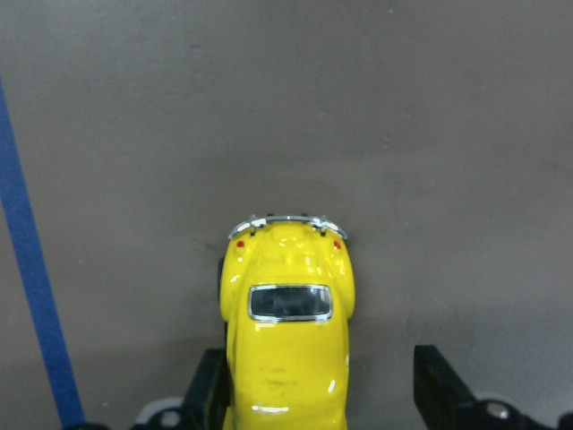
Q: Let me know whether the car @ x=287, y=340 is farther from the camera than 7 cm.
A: yes
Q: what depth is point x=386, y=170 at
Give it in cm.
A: About 15.3 cm from the camera.
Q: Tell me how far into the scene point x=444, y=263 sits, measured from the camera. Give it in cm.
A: 16.1 cm from the camera.
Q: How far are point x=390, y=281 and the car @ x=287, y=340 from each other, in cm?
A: That's roughly 5.6 cm.
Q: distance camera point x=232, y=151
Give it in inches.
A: Depth: 5.9 in.
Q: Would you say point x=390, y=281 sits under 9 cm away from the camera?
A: no
